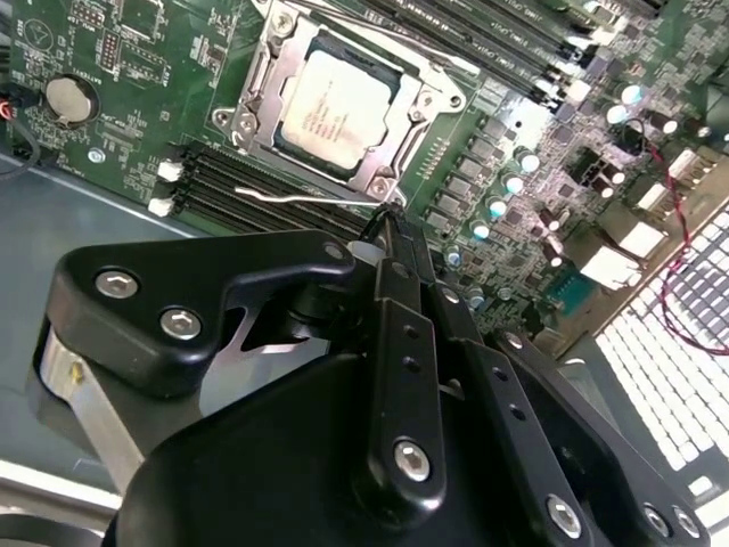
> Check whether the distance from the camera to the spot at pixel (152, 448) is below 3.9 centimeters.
No
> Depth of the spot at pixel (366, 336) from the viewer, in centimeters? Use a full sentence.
The spot at pixel (366, 336) sits 9.8 centimeters from the camera.
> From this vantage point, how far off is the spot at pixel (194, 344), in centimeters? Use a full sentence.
The distance between the lens and the spot at pixel (194, 344) is 7.3 centimeters.
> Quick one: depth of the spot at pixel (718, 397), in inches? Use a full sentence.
The spot at pixel (718, 397) appears at a camera distance of 6.2 inches.
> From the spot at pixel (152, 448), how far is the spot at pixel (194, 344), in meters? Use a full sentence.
A string stretched from the spot at pixel (152, 448) to the spot at pixel (194, 344) would measure 0.016 meters.
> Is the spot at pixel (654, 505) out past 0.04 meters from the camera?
Yes
